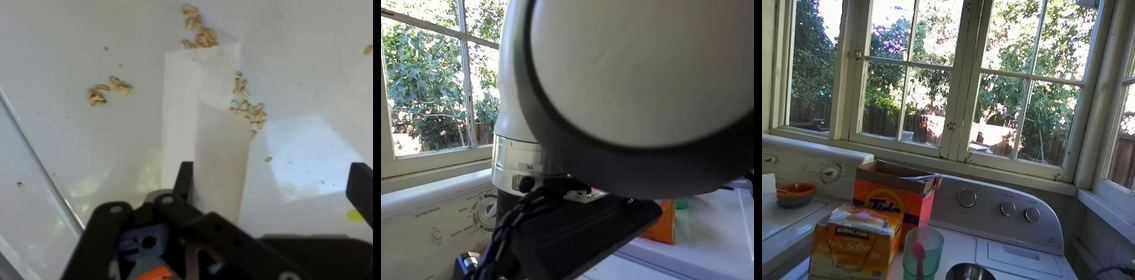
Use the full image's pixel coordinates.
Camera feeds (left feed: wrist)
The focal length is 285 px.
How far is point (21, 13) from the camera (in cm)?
18.6
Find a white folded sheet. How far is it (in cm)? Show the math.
Pixel: (221, 147)
Edges: (161, 131), (253, 134)
Apparent size = sqrt((253 - 161)**2 + (134 - 131)**2) = 92 px
True size ~ 7.6 cm
Distance from the camera = focal length * true size / apparent size = 285 * 7.6 / 92 = 23.5 cm
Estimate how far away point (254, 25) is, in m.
0.196
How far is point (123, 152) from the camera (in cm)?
24.3
